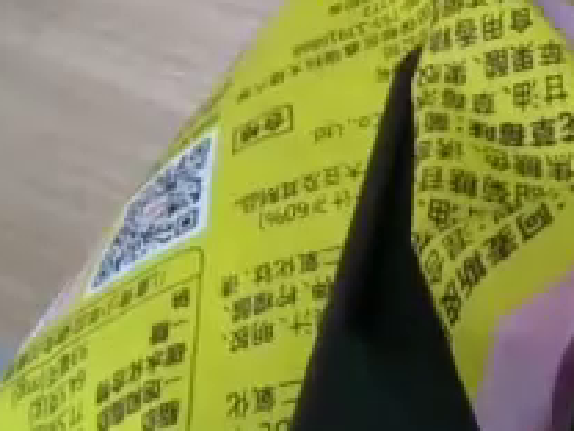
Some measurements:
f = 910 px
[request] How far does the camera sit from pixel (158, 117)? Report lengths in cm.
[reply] about 36.6 centimeters
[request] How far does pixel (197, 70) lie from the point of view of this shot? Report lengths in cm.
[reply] about 36.0 centimeters
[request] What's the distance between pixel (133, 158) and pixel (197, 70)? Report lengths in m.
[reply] about 0.044 meters
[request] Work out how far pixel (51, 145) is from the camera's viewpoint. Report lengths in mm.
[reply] about 386 millimeters
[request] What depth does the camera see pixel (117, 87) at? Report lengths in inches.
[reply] about 14.7 inches
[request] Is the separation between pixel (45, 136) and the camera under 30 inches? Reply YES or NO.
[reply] YES
